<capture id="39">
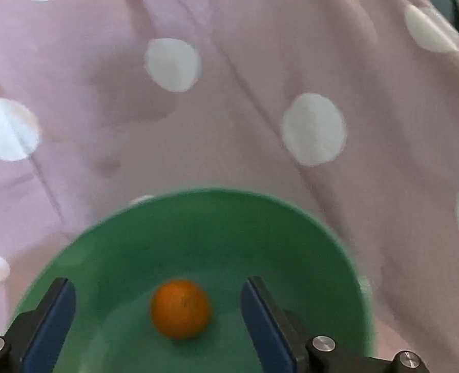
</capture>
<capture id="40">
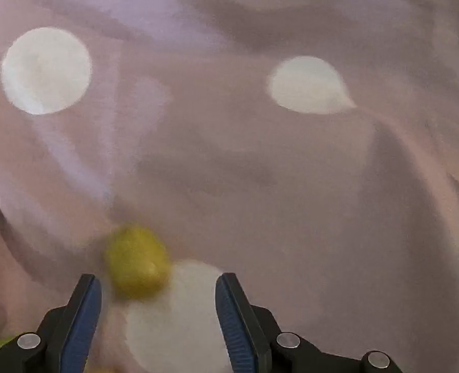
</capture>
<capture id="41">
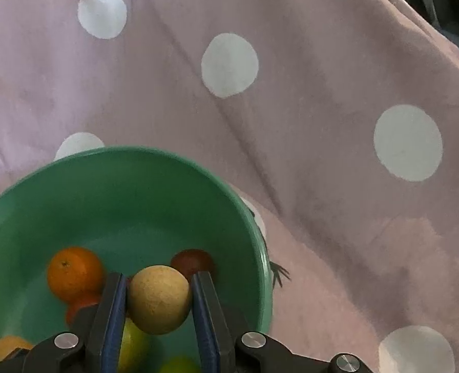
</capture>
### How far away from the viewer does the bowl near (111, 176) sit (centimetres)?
About 20.5 cm.

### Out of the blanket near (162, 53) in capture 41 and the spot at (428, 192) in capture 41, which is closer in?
The spot at (428, 192) in capture 41.

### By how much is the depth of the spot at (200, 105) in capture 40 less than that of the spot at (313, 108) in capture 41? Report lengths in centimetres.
7.8 cm.

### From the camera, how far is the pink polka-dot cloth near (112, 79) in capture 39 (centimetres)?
About 30.5 cm.

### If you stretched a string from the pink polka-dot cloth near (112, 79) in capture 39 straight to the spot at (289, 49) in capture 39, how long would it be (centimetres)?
About 19.0 cm.

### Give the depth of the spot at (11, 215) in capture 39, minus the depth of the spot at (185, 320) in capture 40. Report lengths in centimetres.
12.3 cm.

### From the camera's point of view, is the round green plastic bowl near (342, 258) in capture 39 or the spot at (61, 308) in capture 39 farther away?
The round green plastic bowl near (342, 258) in capture 39.

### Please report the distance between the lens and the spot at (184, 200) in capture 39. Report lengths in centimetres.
About 21.8 cm.

